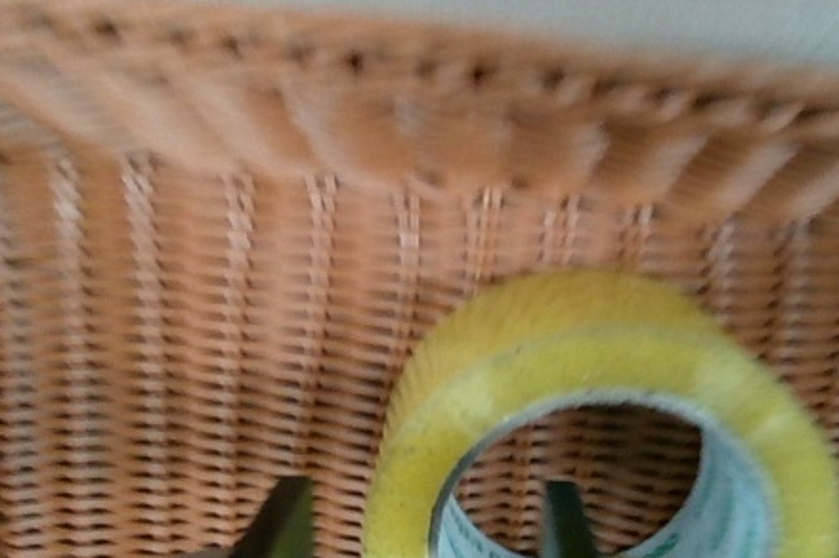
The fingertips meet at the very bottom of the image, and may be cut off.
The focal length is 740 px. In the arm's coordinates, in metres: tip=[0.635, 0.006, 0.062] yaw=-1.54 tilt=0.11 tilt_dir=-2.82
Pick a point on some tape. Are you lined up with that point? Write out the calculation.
Tape: at (545, 343)
Spot straight below the gripper: (426, 528)
Offset right in the picture ~ 0.027 m
Offset up in the picture ~ 0.044 m
Picture right, in the arm's axes = (cos(yaw), sin(yaw)) = (cos(-1.54), sin(-1.54)) = (0.031, -1.000)
Picture up, in the arm's axes = (-sin(yaw), cos(yaw)) = (1.000, 0.031)
Move = offset right * picture right + offset up * picture up = 0.027 * (0.031, -1.000) + 0.044 * (1.000, 0.031) = (0.045, -0.026) m
Target = tip + move = (0.635, 0.006) + (0.045, -0.026) = (0.680, -0.020) m
Distance to move = sqrt(0.045**2 + (-0.026)**2) = 0.052 m
Lined up (within 0.02 m)? 0.052 >= 0.02, so no
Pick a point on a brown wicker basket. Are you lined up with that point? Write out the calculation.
Brown wicker basket: at (167, 232)
Spot straight below the gripper: (426, 528)
Offset right in the picture ~ -0.071 m
Offset up in the picture ~ 0.063 m
Picture right, in the arm's axes = (cos(yaw), sin(yaw)) = (cos(-1.54), sin(-1.54)) = (0.031, -1.000)
Picture up, in the arm's axes = (-sin(yaw), cos(yaw)) = (1.000, 0.031)
Move = offset right * picture right + offset up * picture up = -0.071 * (0.031, -1.000) + 0.063 * (1.000, 0.031) = (0.061, 0.073) m
Target = tip + move = (0.635, 0.006) + (0.061, 0.073) = (0.696, 0.079) m
Distance to move = sqrt(0.061**2 + 0.073**2) = 0.095 m
Lined up (within 0.02 m)? 0.095 >= 0.02, so no
